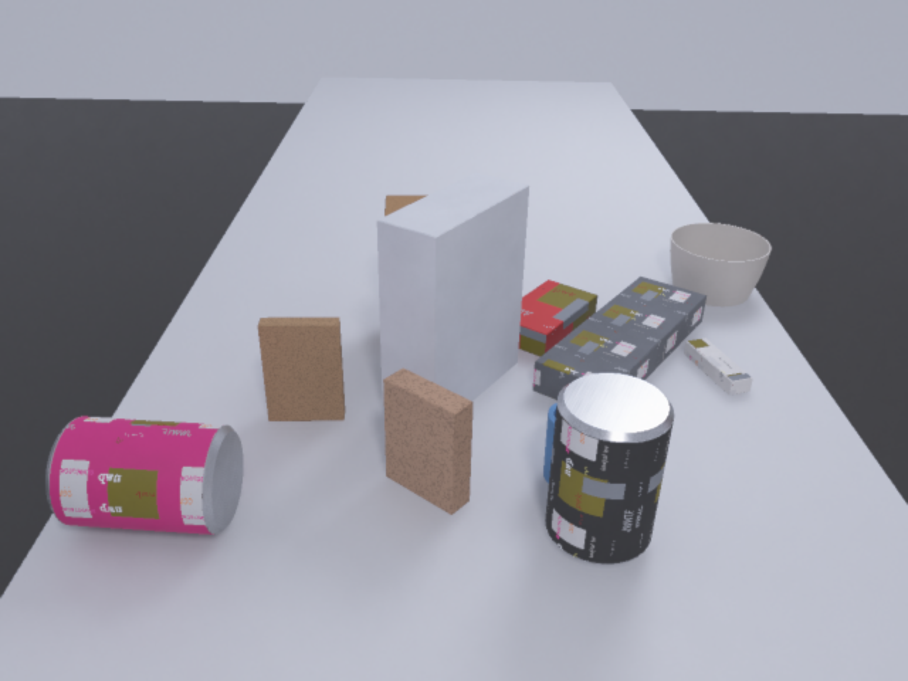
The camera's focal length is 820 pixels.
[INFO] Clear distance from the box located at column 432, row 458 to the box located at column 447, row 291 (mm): 44 mm
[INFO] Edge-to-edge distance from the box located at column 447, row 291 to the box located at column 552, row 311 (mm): 23 mm
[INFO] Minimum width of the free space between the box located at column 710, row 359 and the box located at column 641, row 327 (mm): 10 mm
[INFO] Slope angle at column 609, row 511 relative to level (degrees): 90 deg
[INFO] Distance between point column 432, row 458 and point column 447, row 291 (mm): 128 mm
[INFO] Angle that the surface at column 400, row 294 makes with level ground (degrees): 90 deg
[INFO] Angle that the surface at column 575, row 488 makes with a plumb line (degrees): 0 deg
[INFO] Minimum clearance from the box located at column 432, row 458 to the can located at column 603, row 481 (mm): 57 mm
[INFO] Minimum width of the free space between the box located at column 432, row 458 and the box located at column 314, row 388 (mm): 77 mm
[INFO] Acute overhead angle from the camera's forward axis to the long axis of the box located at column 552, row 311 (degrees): 35 deg
